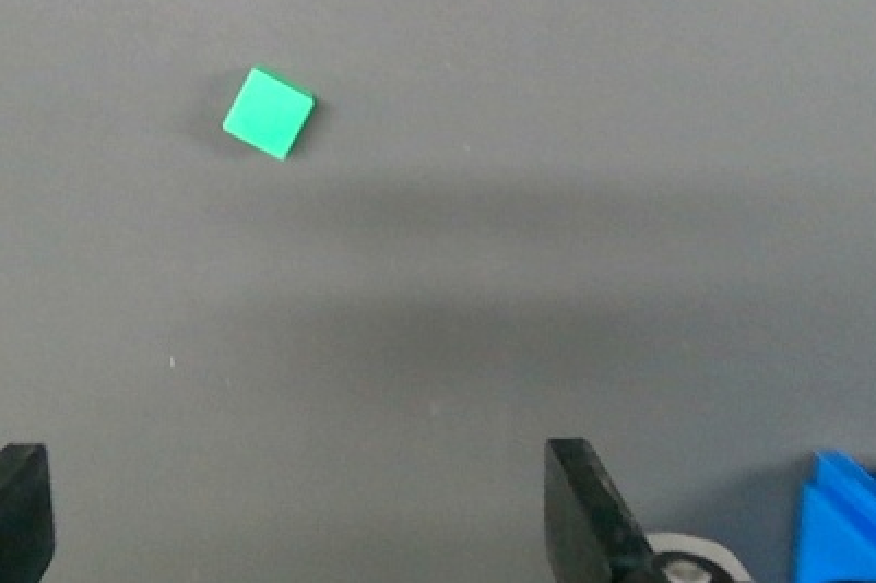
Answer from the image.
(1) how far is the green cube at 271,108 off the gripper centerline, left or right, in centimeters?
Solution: Looks like 3.3 cm left.
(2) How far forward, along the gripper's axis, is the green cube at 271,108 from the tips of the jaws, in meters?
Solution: Something like 0.280 m.
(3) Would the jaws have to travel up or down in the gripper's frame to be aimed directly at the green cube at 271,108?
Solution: Move the gripper up.
